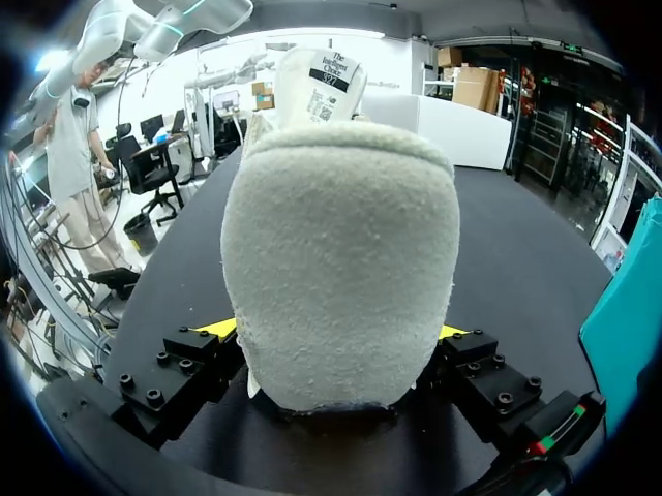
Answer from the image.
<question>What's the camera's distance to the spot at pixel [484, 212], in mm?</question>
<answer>From the lens, the spot at pixel [484, 212] is about 254 millimetres away.</answer>
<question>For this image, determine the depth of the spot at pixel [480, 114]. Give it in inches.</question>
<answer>Measured from the camera, the spot at pixel [480, 114] is 13.1 inches away.</answer>
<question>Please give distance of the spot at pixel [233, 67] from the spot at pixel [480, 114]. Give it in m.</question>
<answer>The estimated distance from the spot at pixel [480, 114] to the spot at pixel [233, 67] is 1.783 metres.</answer>
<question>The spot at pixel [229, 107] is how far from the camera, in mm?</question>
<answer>The range from the camera to the spot at pixel [229, 107] is 3412 millimetres.</answer>
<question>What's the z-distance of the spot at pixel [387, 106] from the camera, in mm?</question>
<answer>The z-distance from the camera to the spot at pixel [387, 106] is 439 millimetres.</answer>
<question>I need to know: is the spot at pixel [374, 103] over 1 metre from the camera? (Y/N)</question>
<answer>N</answer>
